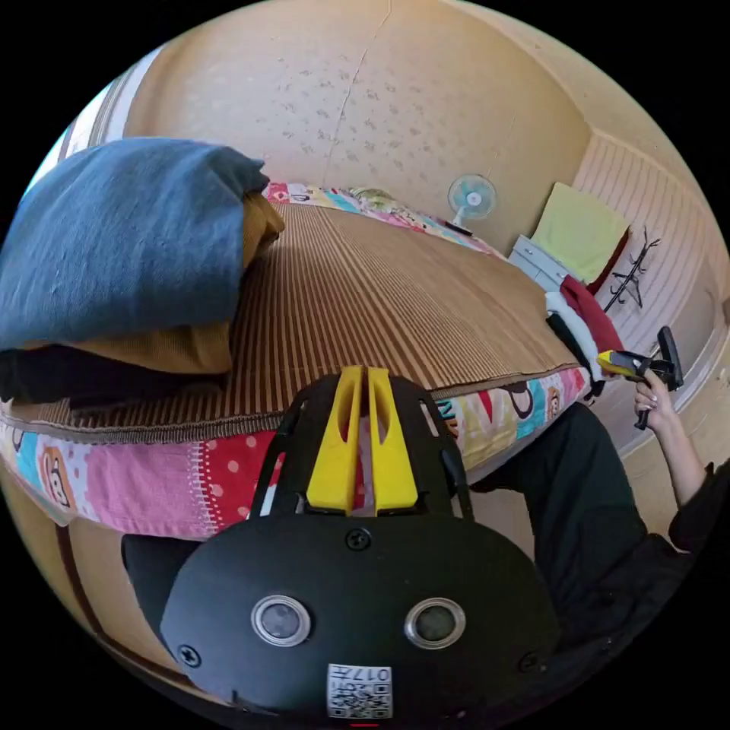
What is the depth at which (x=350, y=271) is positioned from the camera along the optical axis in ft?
1.23

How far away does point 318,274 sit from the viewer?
13.36 inches

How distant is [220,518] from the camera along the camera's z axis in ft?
0.40

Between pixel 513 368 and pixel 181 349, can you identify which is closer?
pixel 181 349

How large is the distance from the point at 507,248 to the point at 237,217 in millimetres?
3275

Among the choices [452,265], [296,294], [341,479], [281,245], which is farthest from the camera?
[452,265]

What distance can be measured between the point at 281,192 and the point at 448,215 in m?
1.59

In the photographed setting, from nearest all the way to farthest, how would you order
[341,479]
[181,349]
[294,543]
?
[294,543] → [341,479] → [181,349]

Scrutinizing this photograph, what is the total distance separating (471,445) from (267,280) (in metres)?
0.37

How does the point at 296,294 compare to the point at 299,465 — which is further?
the point at 296,294

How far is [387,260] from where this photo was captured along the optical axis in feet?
1.57

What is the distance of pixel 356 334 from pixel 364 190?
164.2cm

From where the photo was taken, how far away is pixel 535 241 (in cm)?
196.1

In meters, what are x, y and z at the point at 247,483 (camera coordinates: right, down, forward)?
(-0.093, 0.085, 0.137)

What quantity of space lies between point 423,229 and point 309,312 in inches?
46.56

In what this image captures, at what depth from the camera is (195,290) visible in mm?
65

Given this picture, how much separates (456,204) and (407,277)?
175.1cm

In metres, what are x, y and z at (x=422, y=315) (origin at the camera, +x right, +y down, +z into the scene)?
(0.090, -0.096, 0.341)

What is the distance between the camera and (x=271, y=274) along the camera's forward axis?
0.31 metres

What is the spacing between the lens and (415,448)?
3.05 inches

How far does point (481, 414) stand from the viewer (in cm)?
24.2

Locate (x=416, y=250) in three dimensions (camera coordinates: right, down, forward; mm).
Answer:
(159, -405, 630)
